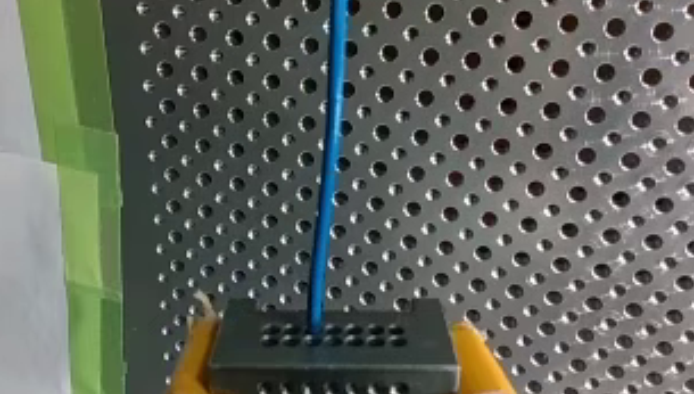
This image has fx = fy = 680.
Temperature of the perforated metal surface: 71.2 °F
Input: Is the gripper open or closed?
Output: The gripper is closed around a dark block with holes.
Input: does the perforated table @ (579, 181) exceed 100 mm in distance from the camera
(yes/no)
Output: Yes
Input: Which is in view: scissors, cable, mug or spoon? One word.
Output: Cable
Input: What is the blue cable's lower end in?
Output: It is in one of the holes of the dark block.
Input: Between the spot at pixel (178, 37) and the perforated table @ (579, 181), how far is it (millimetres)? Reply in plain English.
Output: ~217 mm
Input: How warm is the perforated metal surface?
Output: The perforated metal surface is at 71.2 °F.
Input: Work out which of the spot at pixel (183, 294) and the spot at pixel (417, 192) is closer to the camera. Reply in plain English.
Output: The closer one is the spot at pixel (417, 192).
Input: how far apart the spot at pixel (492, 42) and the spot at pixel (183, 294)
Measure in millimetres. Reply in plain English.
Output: It comes to 239 mm.
